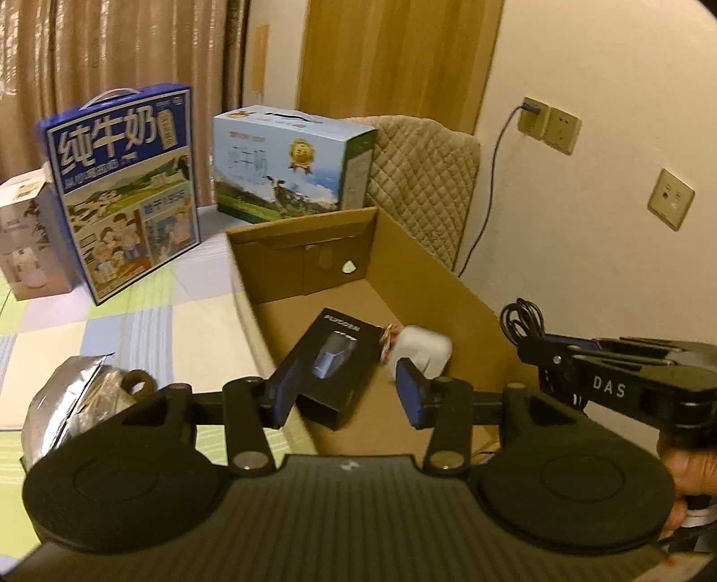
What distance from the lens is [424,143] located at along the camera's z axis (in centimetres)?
74.1

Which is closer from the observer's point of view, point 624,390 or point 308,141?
point 624,390

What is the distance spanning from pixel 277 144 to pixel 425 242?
52.9 cm

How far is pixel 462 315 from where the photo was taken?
357 mm

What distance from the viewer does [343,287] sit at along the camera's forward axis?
0.520 meters

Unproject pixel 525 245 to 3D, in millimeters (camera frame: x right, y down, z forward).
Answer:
(449, -98, 764)

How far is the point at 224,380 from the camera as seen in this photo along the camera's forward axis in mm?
369

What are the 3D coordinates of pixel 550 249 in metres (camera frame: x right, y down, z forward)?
(0.484, -0.084, 0.699)

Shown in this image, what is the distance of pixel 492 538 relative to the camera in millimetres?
38

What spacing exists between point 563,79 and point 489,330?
2.130ft

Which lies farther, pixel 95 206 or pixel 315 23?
pixel 315 23

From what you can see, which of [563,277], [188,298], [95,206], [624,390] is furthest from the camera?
[563,277]

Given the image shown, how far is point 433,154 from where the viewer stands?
0.763 metres

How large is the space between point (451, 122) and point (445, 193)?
0.646 feet

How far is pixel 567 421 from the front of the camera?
69 millimetres

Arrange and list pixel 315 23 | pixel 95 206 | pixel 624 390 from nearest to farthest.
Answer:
pixel 624 390 < pixel 95 206 < pixel 315 23

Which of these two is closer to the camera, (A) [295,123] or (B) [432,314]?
(B) [432,314]

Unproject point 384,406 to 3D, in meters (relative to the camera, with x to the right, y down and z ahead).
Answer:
(0.041, 0.142, 0.369)

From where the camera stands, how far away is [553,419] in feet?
0.246

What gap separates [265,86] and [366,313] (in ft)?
2.541

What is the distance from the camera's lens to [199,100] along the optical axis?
114.1 centimetres

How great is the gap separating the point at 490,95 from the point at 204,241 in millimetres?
796

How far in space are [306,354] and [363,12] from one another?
2.158 ft
